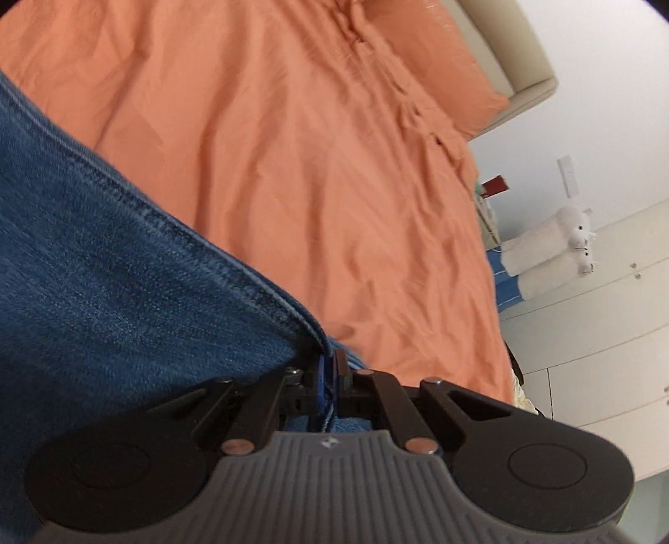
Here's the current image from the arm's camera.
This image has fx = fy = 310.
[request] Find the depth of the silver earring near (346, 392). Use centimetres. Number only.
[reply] not visible
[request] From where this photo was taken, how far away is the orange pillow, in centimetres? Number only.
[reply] 73.1
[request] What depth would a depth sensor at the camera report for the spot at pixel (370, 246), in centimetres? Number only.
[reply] 27.8
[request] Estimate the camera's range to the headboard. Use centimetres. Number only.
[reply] 77.9
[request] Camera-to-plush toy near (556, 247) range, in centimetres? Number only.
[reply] 115.9
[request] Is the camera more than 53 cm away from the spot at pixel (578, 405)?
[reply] yes
